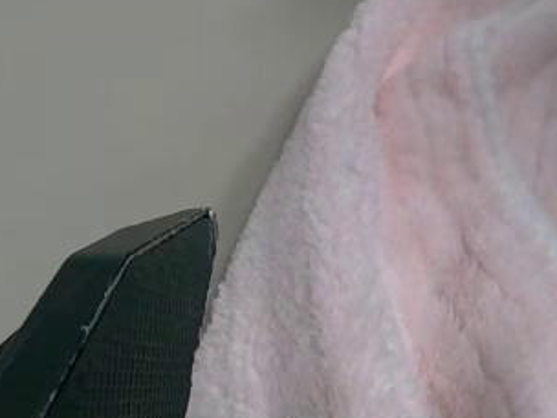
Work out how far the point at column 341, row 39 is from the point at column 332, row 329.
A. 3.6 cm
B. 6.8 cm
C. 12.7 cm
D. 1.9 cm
C
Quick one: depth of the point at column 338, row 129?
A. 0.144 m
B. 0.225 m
B
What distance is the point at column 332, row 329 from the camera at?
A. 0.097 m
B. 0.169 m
B
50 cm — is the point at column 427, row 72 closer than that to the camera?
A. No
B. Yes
B
